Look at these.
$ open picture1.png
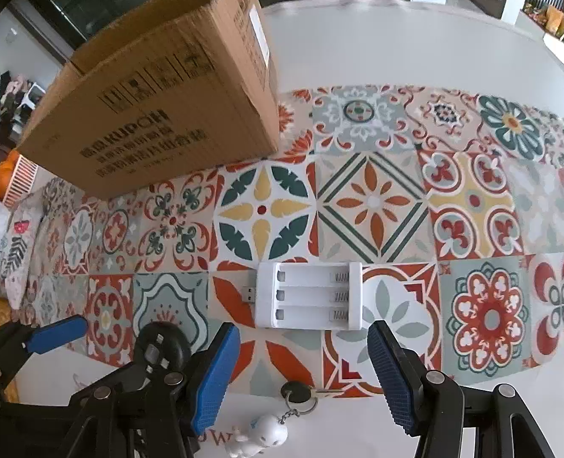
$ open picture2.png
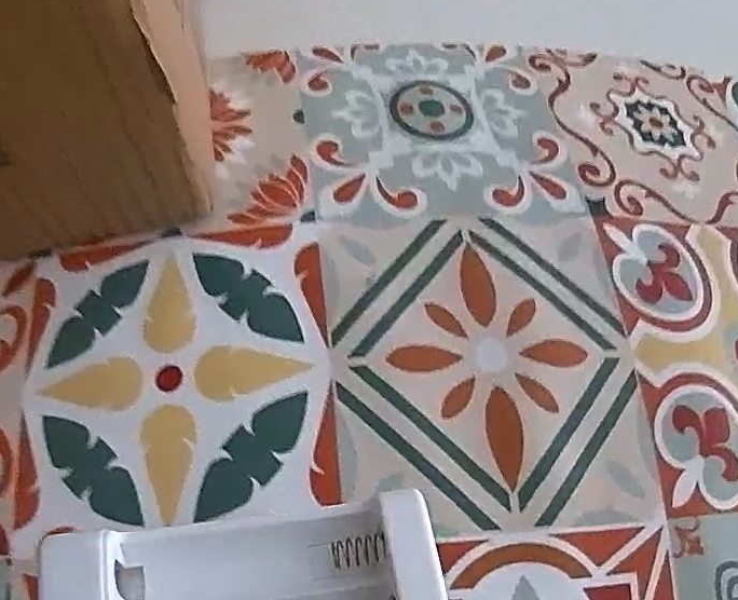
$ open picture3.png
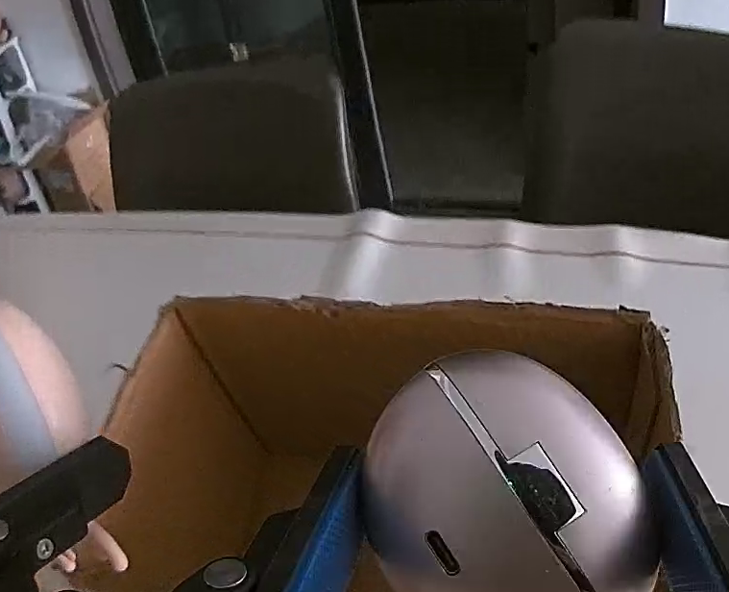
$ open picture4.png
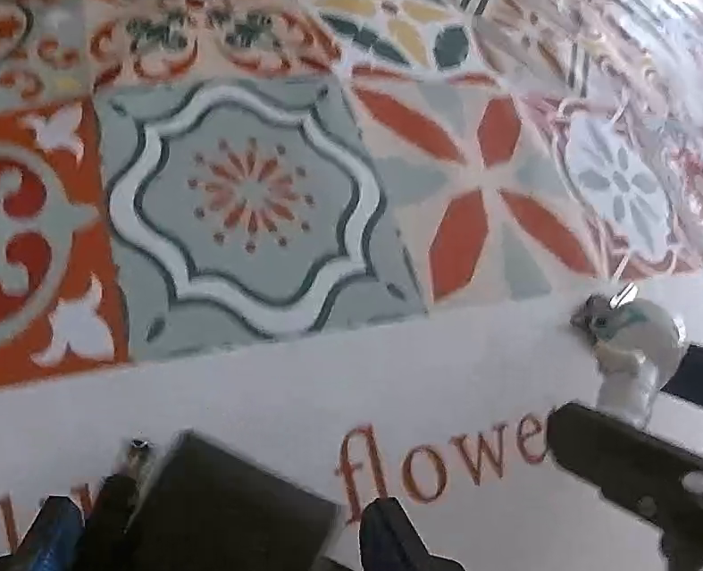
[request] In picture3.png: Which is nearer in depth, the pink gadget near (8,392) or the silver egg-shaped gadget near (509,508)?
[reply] The silver egg-shaped gadget.
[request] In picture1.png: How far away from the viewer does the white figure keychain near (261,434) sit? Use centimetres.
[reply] 13.5cm.
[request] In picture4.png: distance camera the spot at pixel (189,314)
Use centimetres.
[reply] 14.8cm.
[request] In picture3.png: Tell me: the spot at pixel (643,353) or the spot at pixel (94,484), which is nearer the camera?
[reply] The spot at pixel (94,484).
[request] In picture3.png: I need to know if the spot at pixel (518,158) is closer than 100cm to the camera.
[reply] No.
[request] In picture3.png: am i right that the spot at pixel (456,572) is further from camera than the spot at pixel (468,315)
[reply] No.
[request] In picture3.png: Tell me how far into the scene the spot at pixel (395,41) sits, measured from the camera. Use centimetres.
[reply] 275.5cm.
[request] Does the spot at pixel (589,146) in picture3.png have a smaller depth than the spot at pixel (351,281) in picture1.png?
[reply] No.
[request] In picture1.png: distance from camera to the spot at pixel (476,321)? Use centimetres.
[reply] 14.6cm.
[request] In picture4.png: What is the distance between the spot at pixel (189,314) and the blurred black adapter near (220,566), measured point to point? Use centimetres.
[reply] 7.0cm.
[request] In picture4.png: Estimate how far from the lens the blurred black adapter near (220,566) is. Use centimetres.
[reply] 10.6cm.
